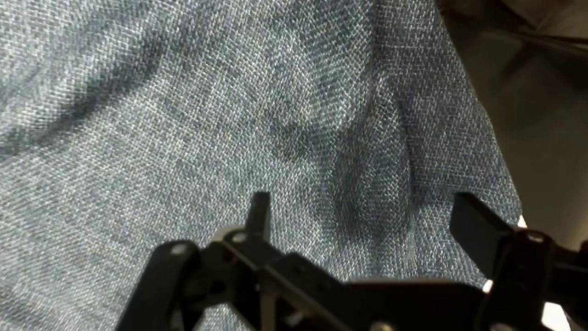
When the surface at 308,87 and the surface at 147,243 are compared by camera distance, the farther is the surface at 147,243.
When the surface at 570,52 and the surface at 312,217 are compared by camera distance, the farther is the surface at 570,52.
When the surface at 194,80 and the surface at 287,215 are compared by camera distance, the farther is the surface at 287,215.
